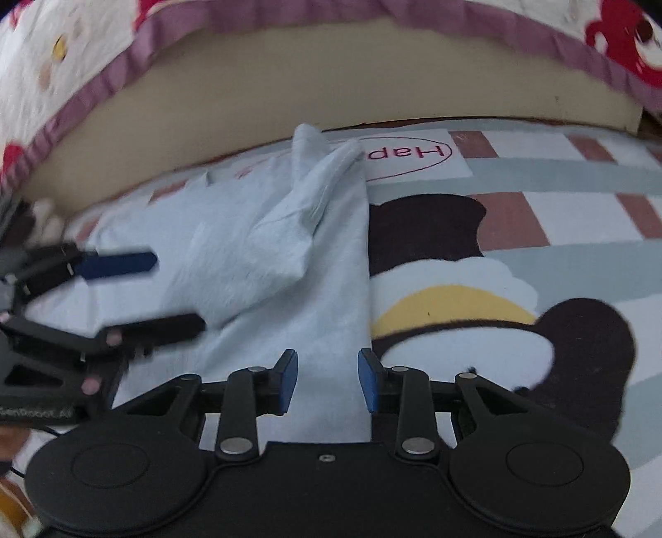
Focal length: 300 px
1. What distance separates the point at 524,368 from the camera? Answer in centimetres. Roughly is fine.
17cm.
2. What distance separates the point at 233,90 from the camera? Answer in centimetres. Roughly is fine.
33cm.
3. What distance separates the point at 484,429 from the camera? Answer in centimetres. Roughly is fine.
6cm.
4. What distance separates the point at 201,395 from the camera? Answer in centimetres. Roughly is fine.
8cm.
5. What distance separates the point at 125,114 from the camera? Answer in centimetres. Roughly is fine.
33cm.
